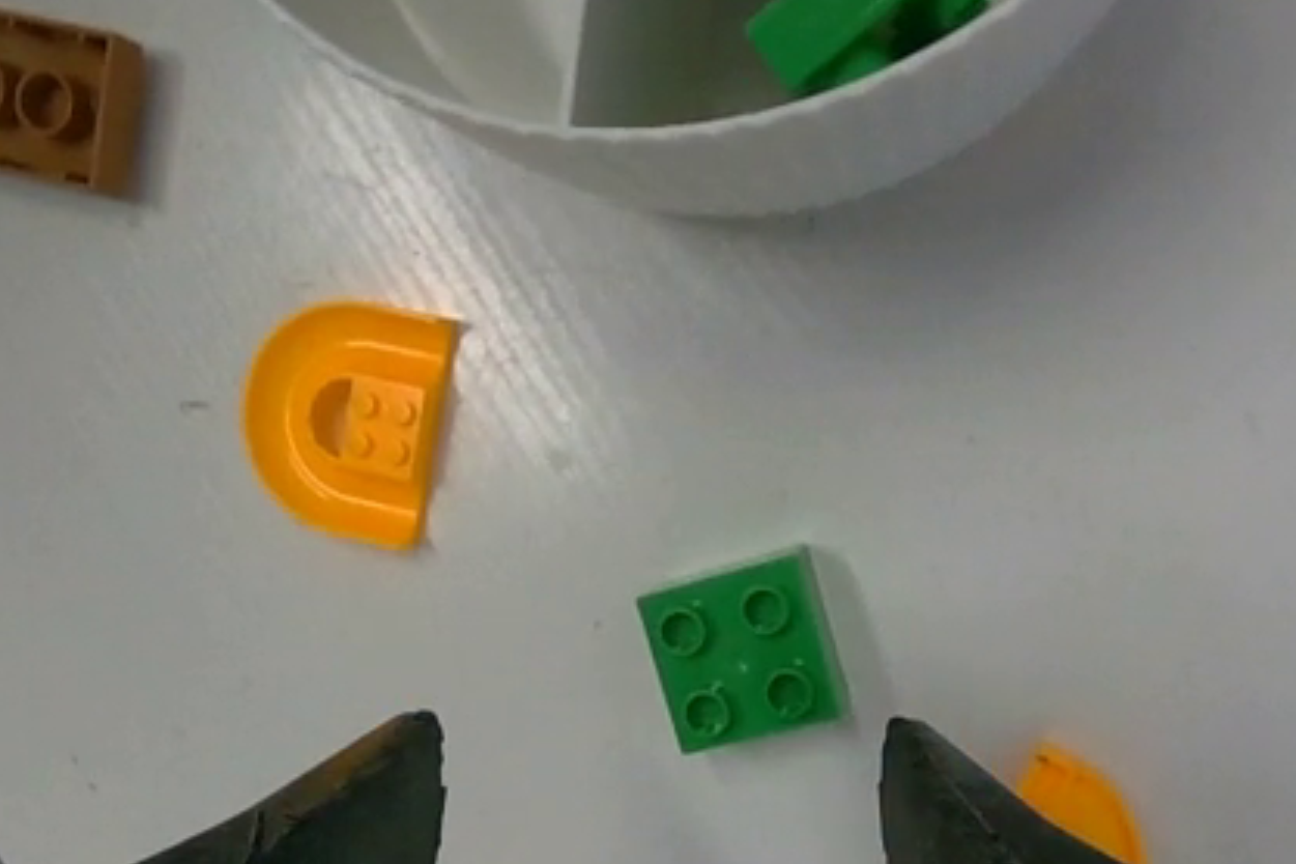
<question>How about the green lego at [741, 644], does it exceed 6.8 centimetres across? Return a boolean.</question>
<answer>false</answer>
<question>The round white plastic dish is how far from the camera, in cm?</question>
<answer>21.4 centimetres</answer>
